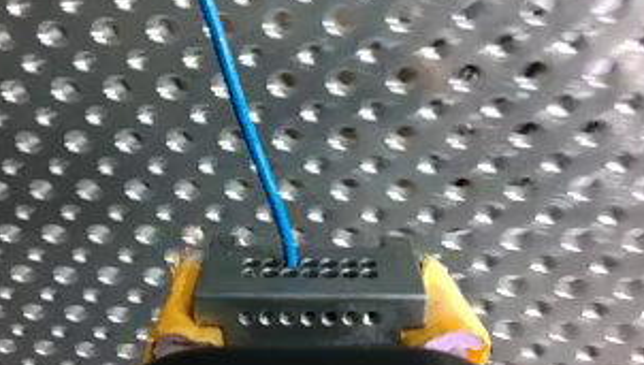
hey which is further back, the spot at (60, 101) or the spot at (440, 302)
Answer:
The spot at (60, 101).
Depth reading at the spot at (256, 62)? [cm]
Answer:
21.8 cm.
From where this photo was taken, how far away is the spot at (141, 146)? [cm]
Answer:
23.7 cm.
